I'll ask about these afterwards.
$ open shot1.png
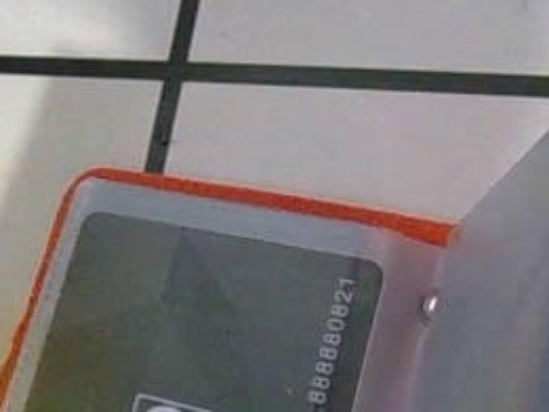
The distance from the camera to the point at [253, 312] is 5.1 in.
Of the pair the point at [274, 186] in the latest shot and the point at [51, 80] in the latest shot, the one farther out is the point at [51, 80] in the latest shot.
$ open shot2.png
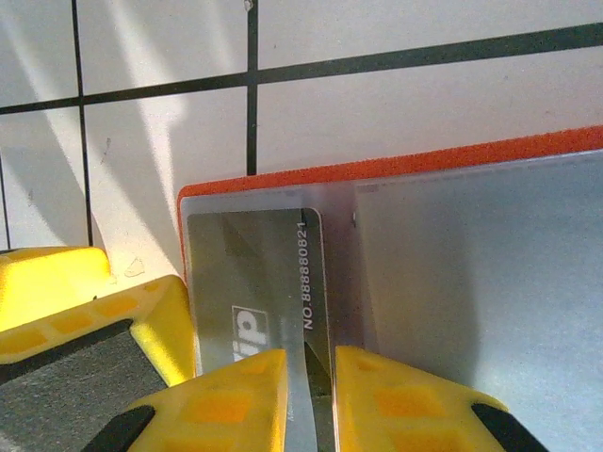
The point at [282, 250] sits 4.0 in from the camera.
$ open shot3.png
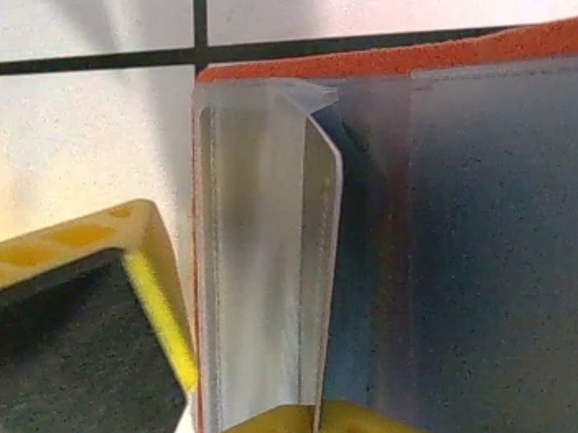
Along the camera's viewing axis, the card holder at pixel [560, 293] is 3.6 in out.
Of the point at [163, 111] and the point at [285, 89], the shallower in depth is the point at [285, 89].
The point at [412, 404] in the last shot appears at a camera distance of 4.5 in.
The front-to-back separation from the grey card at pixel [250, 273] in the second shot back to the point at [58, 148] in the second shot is 2.8 in.
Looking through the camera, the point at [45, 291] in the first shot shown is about 5.7 in away.
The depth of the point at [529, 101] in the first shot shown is 5.4 in.
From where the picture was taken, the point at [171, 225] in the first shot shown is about 5.5 in away.
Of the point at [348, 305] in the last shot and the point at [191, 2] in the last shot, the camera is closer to the point at [348, 305] in the last shot.
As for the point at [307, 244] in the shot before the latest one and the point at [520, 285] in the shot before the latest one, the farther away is the point at [307, 244] in the shot before the latest one.
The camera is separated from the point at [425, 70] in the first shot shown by 5.7 in.
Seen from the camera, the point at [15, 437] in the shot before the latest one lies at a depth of 3.0 in.
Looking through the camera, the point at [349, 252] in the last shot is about 4.7 in away.
